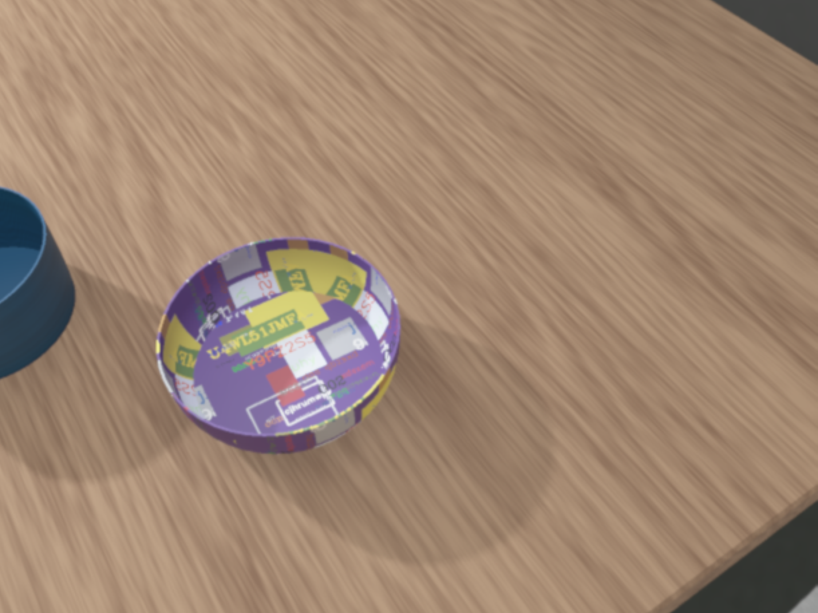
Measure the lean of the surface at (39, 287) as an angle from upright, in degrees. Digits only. 0
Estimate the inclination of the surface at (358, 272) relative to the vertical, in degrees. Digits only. 7
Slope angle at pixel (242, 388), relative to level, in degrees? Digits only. 0
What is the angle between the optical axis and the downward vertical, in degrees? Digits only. 37
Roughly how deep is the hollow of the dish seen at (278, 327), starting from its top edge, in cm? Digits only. 3.1
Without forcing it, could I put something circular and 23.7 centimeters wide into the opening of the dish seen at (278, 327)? no
